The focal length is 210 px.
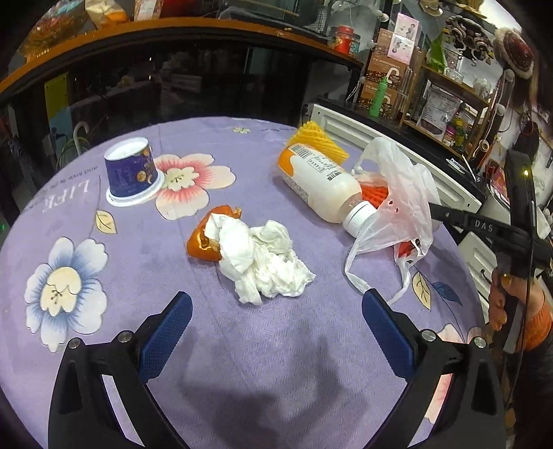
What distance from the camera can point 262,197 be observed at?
25.9 cm

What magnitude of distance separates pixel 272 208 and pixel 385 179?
0.134m

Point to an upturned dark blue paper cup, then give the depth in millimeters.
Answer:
(133, 173), 203 millimeters

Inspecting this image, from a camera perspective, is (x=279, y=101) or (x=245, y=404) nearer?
(x=245, y=404)

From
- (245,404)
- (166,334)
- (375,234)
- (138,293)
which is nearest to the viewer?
(166,334)

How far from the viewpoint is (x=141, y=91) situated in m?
1.085

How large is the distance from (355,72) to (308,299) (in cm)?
119.9

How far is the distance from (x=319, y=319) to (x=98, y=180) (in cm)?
35.7

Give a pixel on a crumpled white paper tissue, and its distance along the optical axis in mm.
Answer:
[266,263], 160 mm

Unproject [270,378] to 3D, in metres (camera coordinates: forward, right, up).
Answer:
(0.123, -0.005, -0.103)

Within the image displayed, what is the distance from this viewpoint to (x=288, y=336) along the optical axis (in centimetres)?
14.8

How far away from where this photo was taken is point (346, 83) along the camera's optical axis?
3.149ft

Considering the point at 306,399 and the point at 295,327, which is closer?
the point at 306,399

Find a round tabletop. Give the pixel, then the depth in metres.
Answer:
(214, 363), 0.124 metres

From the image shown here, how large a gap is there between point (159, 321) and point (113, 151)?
23.8 cm

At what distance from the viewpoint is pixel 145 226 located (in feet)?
0.645

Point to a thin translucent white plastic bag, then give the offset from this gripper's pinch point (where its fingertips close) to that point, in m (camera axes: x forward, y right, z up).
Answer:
[401,193], offset (0.060, 0.129, 0.074)

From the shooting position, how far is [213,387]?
0.112 metres

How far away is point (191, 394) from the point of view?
0.104 m

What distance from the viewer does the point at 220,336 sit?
0.457 ft

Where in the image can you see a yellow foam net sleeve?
(318,140)

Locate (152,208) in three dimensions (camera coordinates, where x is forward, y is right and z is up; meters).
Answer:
(0.217, -0.145, 0.027)
